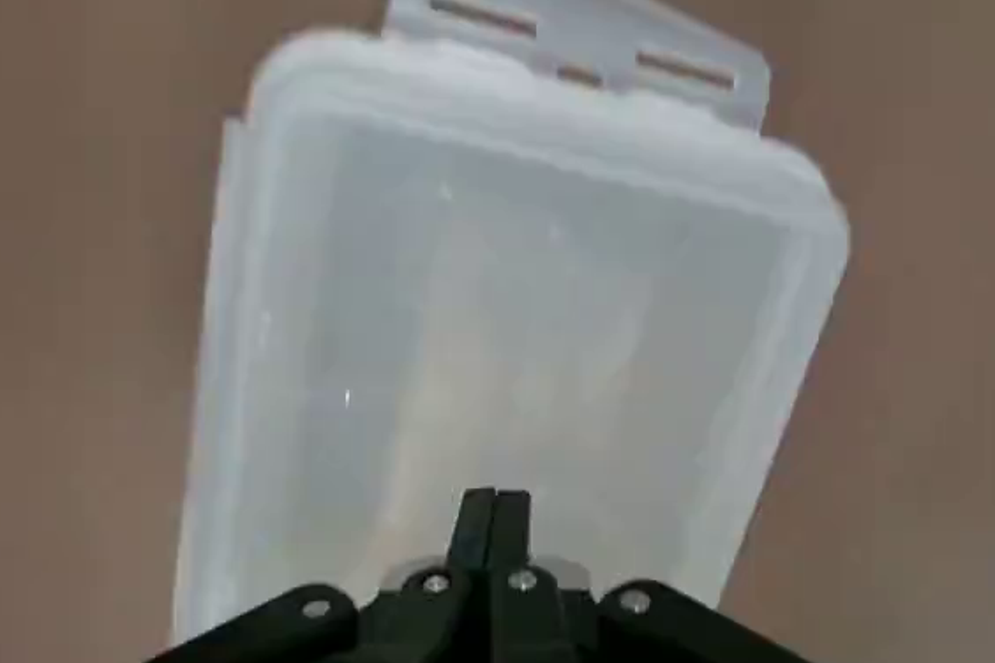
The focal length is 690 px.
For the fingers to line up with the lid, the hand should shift 1.0 cm to the left.
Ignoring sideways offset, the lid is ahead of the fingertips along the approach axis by 13.4 cm.
